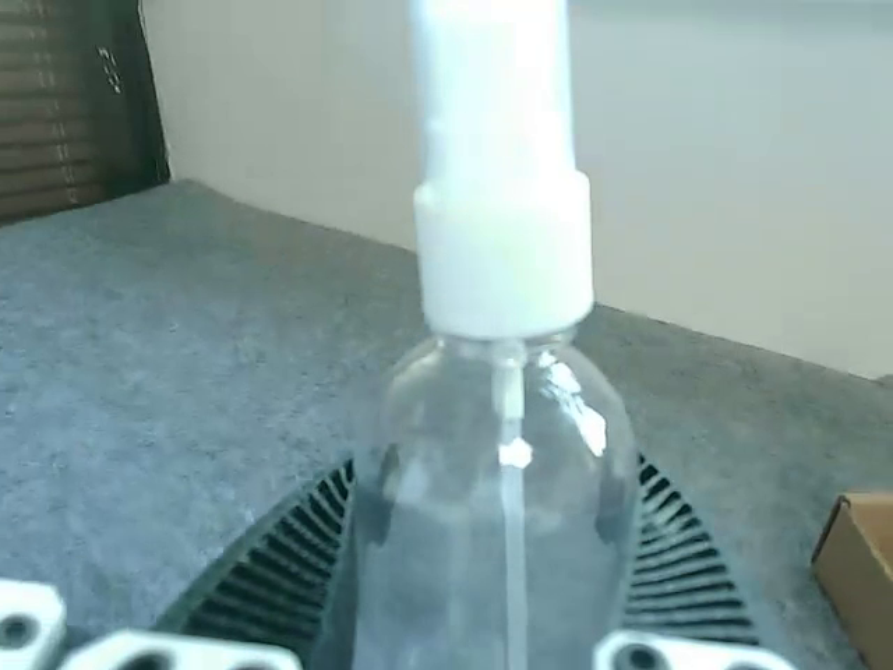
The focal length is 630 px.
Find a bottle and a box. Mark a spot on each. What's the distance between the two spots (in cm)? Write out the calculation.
Bottle: pixel (497, 473), depth ≈ 10.6 cm
Box: pixel (860, 557), depth ≈ 23.8 cm
Offset in the image plane ≈ 15.7 cm
Depth offset = 23.8 − 10.6 = 13.2 cm
Distance = √(offset in the image plane² + depth offset²) = √(15.7² + 13.2²) = 20.5 cm
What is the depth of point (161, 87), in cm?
67.8
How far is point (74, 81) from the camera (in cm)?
64.0
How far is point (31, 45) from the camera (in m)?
0.600
